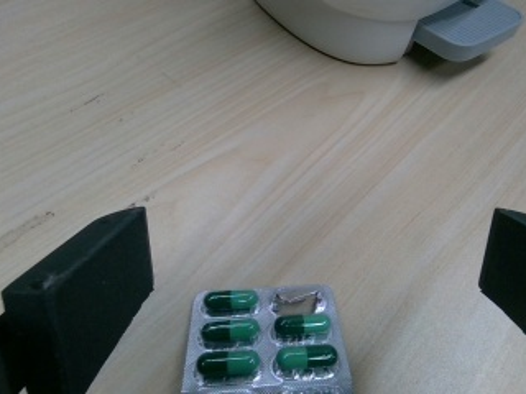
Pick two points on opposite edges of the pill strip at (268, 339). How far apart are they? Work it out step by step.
True size ≈ 5.8 cm
Endpoints: (188, 339), (341, 339)
Size in pixels = 341 − 188 = 153 px
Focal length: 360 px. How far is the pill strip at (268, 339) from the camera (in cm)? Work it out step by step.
Depth = focal length × true size ÷ size in pixels = 360 × 5.8 ÷ 153 = 13.6 cm
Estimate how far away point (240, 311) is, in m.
0.143
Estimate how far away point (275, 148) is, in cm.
19.5
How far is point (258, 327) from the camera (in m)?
0.134
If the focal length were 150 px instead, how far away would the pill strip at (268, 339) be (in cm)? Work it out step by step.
Depth = focal length × true size ÷ size in pixels = 150 × 5.8 ÷ 153 = 5.7 cm
